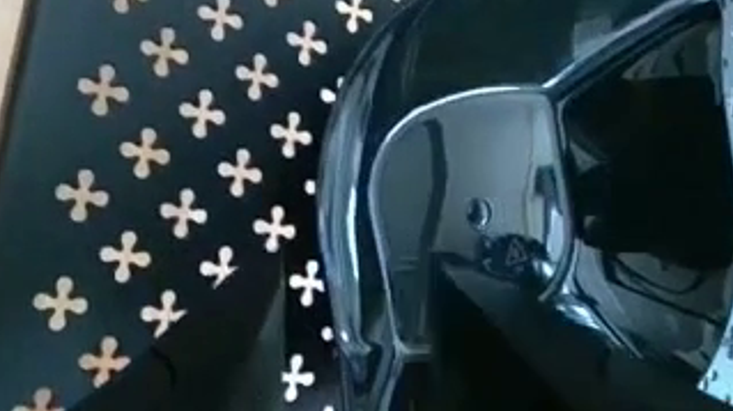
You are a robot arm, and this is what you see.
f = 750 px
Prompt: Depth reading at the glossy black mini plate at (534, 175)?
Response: approximately 12.7 cm

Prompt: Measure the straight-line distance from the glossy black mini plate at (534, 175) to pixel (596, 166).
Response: approximately 1.2 cm

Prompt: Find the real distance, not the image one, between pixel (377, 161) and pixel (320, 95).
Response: approximately 2.0 cm

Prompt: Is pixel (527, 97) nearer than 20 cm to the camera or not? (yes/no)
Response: yes

